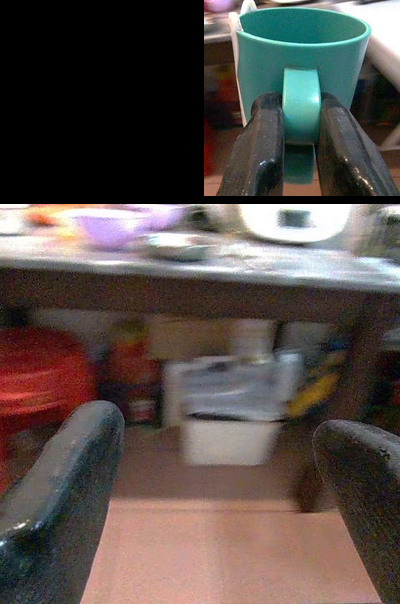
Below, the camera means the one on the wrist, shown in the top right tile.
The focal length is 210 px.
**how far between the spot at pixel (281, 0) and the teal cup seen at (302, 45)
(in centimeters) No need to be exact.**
It comes to 88 cm.

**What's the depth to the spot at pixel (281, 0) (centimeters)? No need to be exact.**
It's 87 cm away.

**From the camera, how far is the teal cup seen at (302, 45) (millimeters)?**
Roughly 88 mm.

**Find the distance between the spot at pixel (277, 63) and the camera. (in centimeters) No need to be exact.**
About 9 cm.

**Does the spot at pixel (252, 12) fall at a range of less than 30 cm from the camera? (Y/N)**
Y.

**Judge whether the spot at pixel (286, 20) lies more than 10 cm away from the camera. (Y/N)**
Y.

